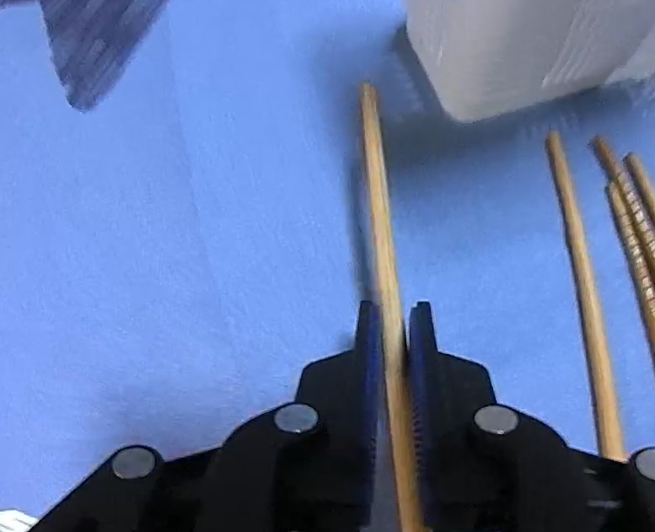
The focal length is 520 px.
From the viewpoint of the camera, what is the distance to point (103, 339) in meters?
0.16

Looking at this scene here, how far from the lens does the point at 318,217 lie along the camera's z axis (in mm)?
164

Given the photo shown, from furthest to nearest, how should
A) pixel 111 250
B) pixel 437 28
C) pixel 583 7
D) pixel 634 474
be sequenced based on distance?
pixel 111 250 → pixel 437 28 → pixel 583 7 → pixel 634 474

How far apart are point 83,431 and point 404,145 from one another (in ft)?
0.47

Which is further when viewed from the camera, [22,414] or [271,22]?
[271,22]

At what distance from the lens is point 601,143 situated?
0.539 ft

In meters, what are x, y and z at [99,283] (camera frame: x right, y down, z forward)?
(-0.076, 0.008, 0.162)

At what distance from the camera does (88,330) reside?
15.8cm

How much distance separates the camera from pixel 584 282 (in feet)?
0.50

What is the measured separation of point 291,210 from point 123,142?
0.07 metres

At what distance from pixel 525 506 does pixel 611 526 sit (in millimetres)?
17

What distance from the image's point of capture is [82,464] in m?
0.15

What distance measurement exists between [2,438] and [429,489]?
154 mm

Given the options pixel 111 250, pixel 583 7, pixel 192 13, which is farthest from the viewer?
pixel 192 13

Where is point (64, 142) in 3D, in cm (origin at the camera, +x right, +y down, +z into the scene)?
(-10.2, -4.3, 17.6)

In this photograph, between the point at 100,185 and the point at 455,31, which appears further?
the point at 100,185

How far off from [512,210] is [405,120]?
48mm

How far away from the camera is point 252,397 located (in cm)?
15.2

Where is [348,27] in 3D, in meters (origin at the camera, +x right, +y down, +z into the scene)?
(0.007, -0.090, 0.182)

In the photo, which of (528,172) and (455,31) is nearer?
(455,31)

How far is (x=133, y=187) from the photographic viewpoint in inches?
6.67

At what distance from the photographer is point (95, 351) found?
0.16 m

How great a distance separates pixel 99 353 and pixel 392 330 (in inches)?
3.76
